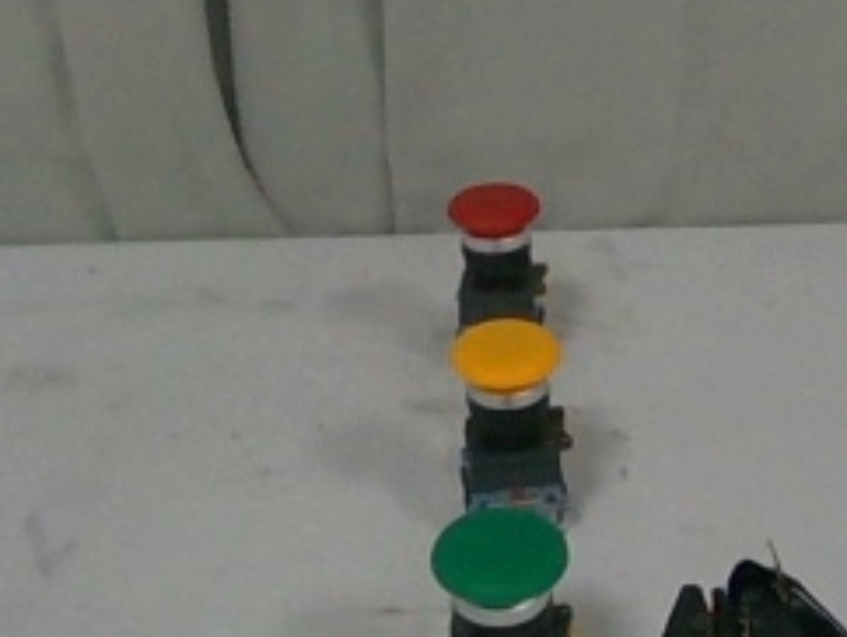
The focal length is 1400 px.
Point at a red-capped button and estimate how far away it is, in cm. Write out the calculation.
Location: (488, 211)
Opposite edges: (449, 211), (540, 211)
Size in pixels = 540 - 449 = 91 px
Real size ~ 3.7 cm
Distance from the camera = focal length * real size / size in pixels = 1400 * 3.7 / 91 = 56.9 cm
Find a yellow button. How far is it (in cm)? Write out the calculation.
Location: (502, 355)
Opposite edges: (453, 357), (558, 357)
Size in pixels = 558 - 453 = 105 px
Real size ~ 3.5 cm
Distance from the camera = focal length * real size / size in pixels = 1400 * 3.5 / 105 = 46.7 cm
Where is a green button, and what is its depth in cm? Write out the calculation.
Location: (502, 554)
Opposite edges: (432, 560), (565, 560)
Size in pixels = 565 - 432 = 133 px
Real size ~ 3.6 cm
Distance from the camera = focal length * real size / size in pixels = 1400 * 3.6 / 133 = 37.9 cm
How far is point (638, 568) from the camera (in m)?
0.49
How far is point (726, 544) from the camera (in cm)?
50.0
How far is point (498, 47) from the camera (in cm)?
63.7
